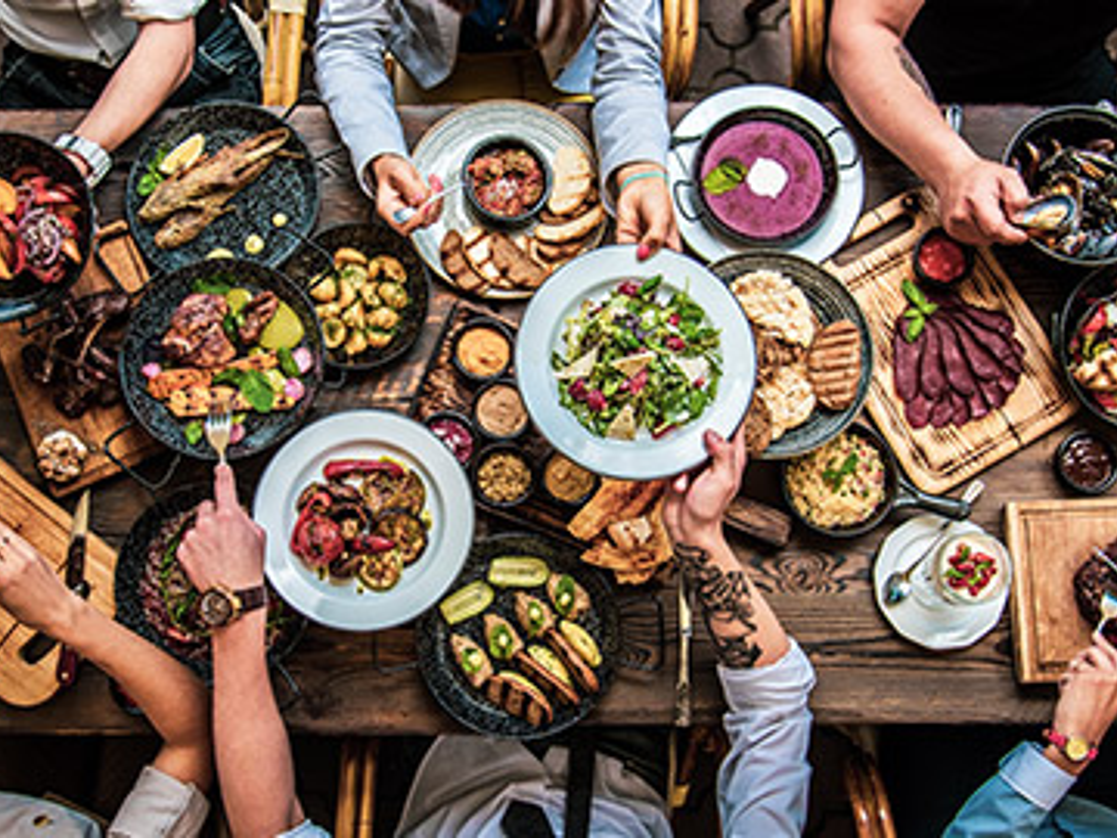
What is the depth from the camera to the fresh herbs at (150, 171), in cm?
223.4
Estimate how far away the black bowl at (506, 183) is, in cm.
222.4
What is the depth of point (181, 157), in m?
2.24
